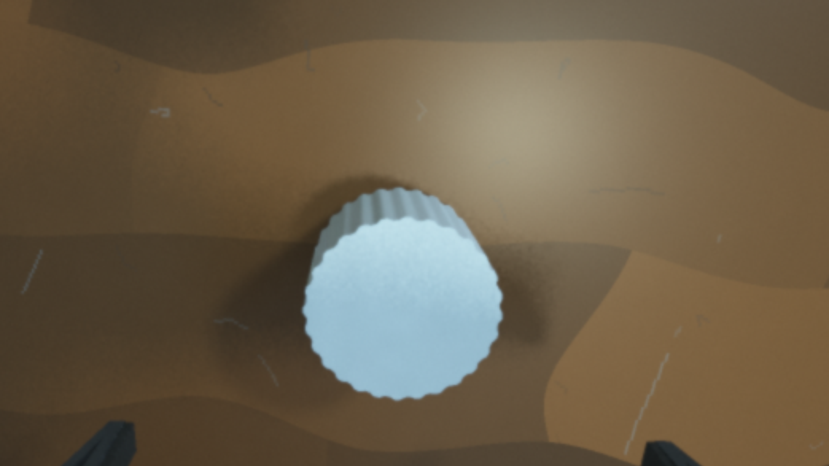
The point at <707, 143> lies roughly 9.5 cm from the fingertips.
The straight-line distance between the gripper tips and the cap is 2.8 cm.
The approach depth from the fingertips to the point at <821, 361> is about 4.0 cm.
